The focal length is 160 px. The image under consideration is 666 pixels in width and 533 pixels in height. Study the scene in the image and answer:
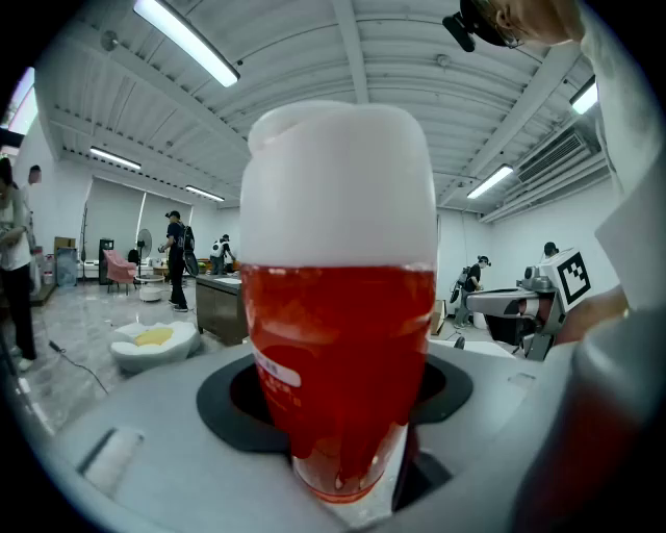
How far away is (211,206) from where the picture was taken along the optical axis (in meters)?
4.122

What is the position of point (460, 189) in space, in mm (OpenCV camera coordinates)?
(2450, -1472, 2417)

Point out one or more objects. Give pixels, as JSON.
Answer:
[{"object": "bottle", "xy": [339, 312]}]

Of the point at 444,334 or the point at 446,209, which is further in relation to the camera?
the point at 446,209

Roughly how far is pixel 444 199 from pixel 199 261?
22.266 feet

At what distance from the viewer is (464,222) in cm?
319.5

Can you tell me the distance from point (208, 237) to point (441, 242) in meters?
6.635

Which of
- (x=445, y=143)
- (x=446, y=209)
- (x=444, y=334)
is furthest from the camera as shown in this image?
(x=446, y=209)

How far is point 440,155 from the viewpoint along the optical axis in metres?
1.806

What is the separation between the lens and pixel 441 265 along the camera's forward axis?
3.358m

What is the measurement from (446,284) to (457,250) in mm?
879

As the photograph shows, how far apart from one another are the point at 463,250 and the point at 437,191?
1.584 metres

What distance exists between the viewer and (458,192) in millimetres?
2500

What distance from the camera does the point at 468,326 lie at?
8.254ft

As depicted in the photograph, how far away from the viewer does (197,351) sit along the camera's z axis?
121.8cm

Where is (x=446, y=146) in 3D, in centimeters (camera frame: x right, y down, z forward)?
(154.7, -164.7, 158.6)

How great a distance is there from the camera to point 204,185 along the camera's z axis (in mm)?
3030
